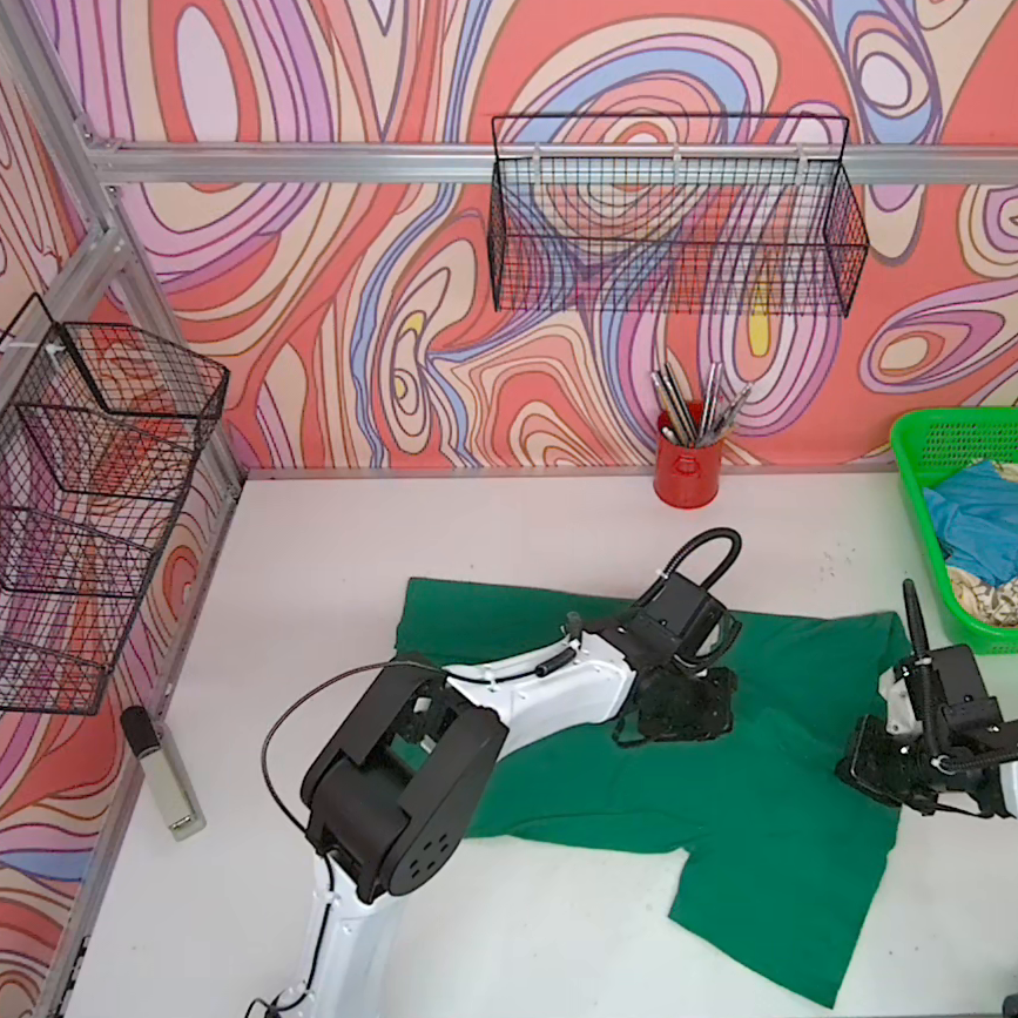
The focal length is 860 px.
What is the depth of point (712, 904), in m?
0.85
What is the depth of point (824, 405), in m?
1.21
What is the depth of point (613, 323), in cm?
111.4
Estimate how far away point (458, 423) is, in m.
1.22
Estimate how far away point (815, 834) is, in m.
0.90
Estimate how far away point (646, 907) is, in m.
0.85
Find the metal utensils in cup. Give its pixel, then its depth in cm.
(692, 423), 117.6 cm
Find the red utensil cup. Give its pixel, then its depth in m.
(686, 476), 1.163 m
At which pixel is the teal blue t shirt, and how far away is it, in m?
(991, 525), 1.110 m
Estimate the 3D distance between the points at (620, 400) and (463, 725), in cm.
75.8
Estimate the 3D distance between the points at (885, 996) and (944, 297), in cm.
80.1
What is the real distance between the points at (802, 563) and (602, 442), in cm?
33.7
